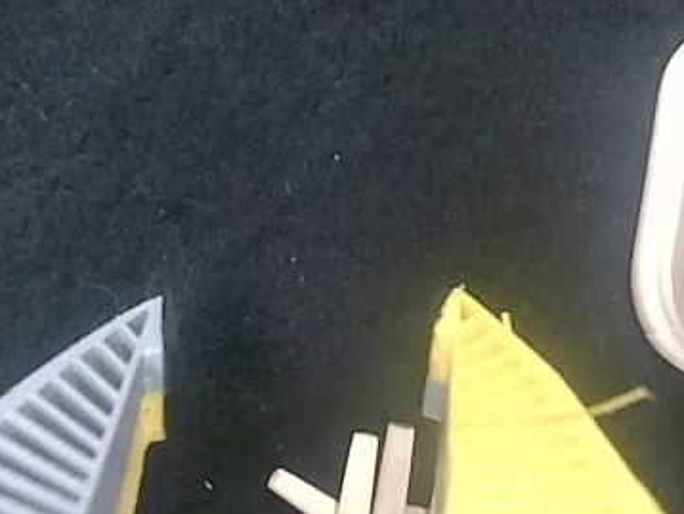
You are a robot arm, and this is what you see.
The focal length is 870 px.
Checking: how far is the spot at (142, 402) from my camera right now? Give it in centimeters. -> 11.8 centimeters
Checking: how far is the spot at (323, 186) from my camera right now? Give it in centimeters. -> 15.7 centimeters
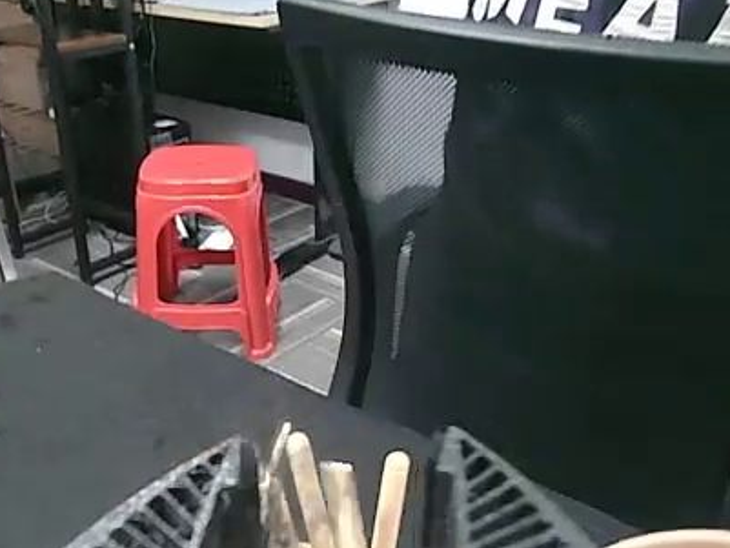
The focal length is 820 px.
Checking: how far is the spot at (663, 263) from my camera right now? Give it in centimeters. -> 58.0 centimeters
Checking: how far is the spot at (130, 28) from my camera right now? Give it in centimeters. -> 163.1 centimeters
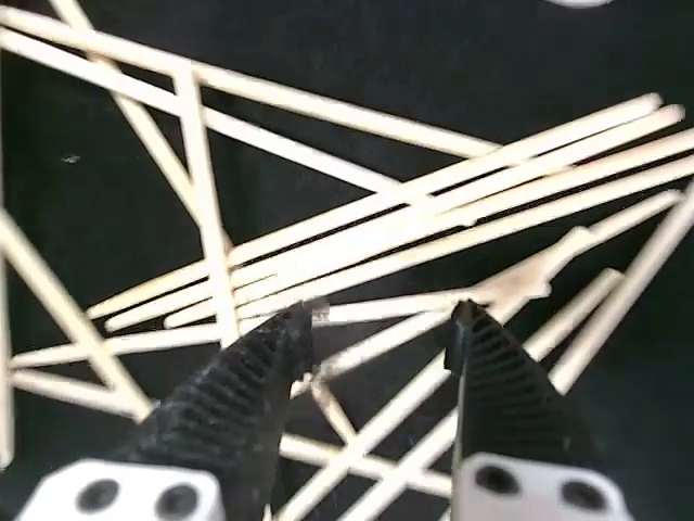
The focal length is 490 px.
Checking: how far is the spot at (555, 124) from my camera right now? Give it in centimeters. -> 15.5 centimeters
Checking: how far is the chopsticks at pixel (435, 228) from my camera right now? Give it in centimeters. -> 16.6 centimeters
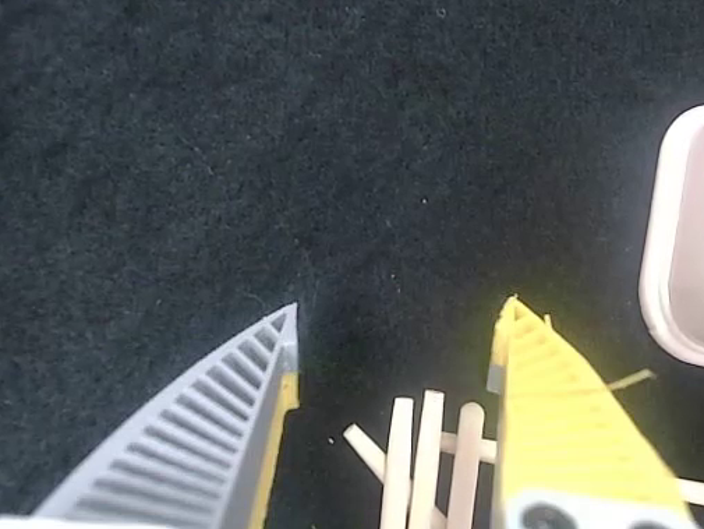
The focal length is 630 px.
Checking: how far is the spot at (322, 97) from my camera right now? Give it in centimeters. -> 15.9 centimeters
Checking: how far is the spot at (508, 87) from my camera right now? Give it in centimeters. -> 16.8 centimeters
